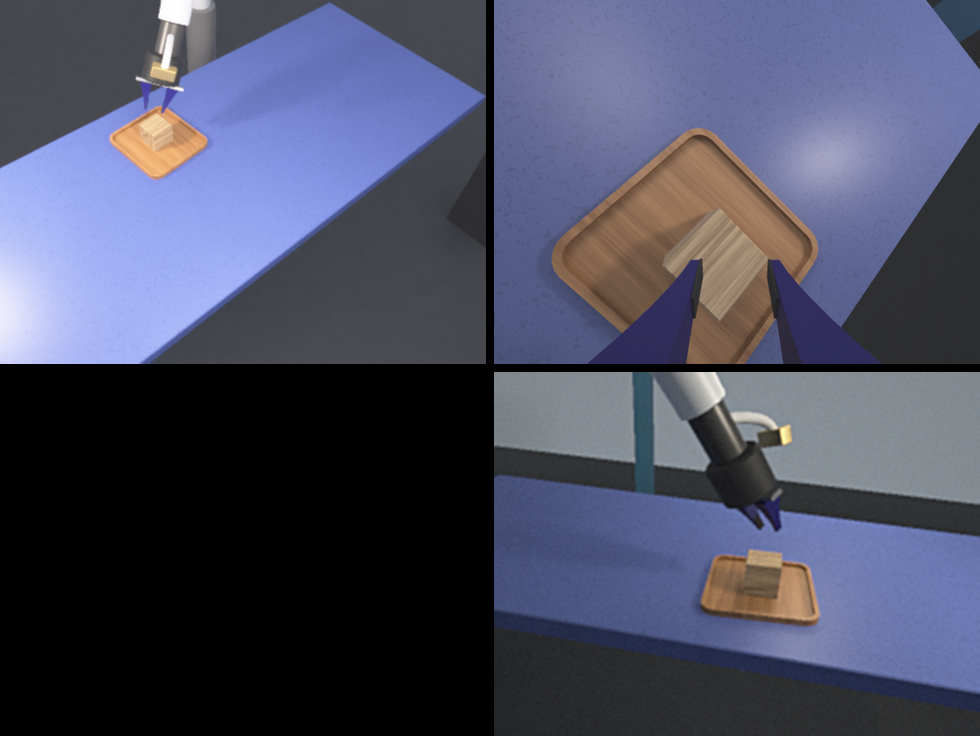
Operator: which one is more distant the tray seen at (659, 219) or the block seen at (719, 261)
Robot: the tray
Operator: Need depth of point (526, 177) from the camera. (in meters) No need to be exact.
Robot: approx. 0.18 m
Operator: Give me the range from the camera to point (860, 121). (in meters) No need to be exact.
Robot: approx. 0.28 m
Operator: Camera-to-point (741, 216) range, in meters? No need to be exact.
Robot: approx. 0.21 m
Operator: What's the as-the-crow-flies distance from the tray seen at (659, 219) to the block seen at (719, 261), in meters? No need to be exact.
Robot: approx. 0.07 m
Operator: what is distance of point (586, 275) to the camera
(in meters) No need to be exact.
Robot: approx. 0.17 m
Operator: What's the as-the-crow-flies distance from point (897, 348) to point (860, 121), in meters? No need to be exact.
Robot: approx. 1.61 m
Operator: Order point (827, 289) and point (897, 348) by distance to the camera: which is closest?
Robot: point (827, 289)
